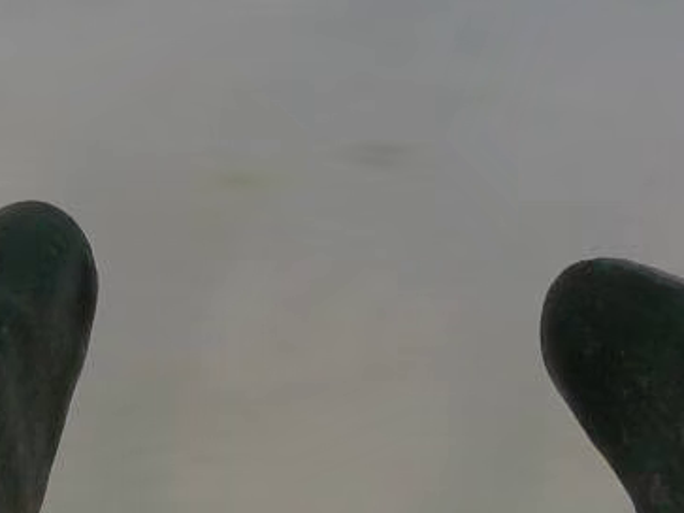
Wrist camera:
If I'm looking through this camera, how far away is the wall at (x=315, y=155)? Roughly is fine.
40cm from the camera.

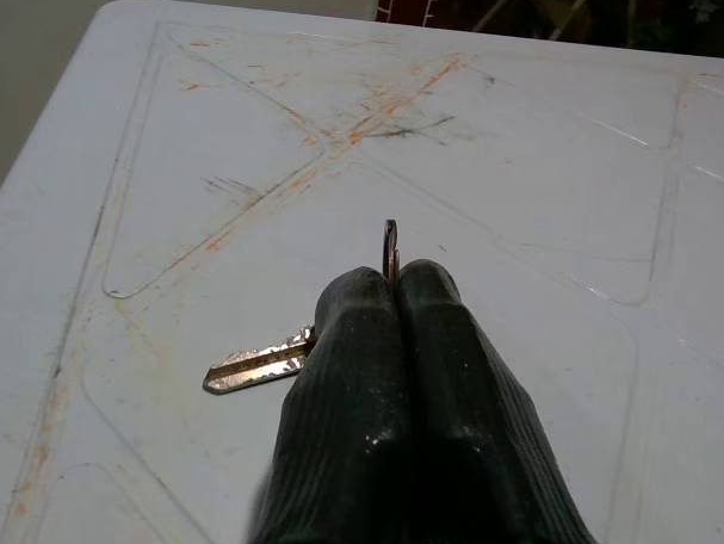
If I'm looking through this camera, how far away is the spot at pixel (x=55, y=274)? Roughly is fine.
13cm from the camera.

